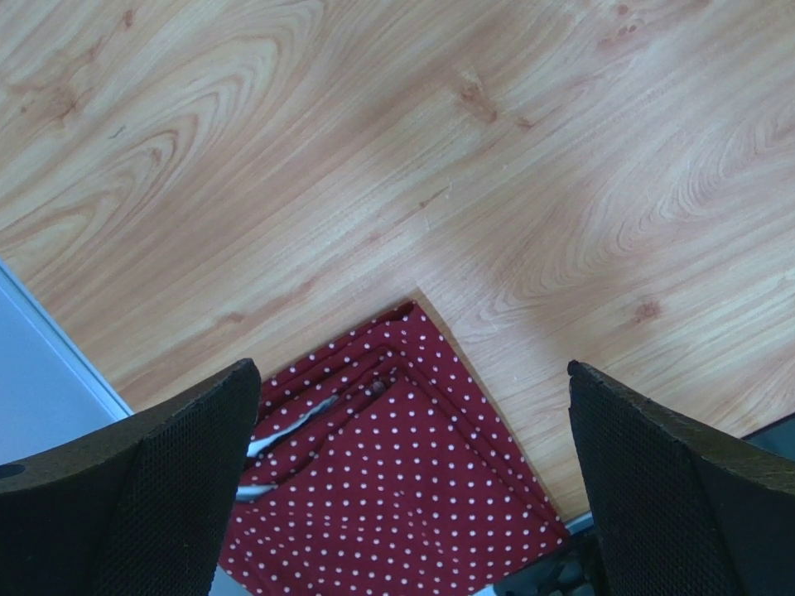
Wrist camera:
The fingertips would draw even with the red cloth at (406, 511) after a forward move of 4.7 cm.
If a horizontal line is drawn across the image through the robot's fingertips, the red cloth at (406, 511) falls below it.
